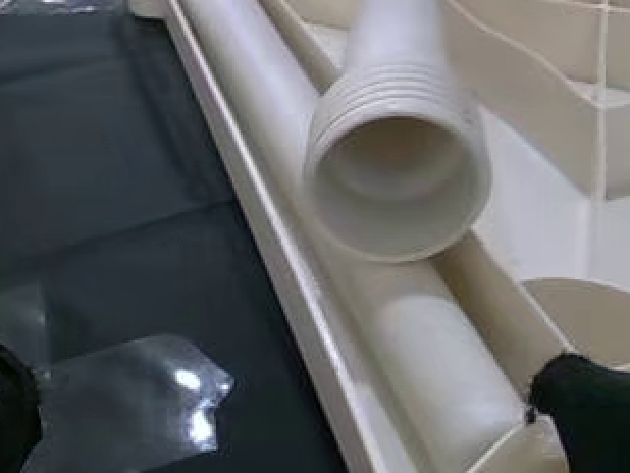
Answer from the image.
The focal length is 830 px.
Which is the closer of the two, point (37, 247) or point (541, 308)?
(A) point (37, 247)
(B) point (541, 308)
(B) point (541, 308)

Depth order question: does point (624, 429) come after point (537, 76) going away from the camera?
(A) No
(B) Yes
(A) No

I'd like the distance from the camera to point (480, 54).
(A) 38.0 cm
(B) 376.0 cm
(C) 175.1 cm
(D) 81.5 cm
(A) 38.0 cm

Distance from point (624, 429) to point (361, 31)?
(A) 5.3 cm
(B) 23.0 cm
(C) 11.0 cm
(B) 23.0 cm

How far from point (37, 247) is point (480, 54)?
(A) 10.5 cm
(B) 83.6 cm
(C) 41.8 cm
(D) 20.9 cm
(D) 20.9 cm

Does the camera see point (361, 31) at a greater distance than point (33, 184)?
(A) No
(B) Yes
(A) No

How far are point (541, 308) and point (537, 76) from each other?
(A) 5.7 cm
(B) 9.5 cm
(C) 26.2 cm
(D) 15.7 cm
(D) 15.7 cm

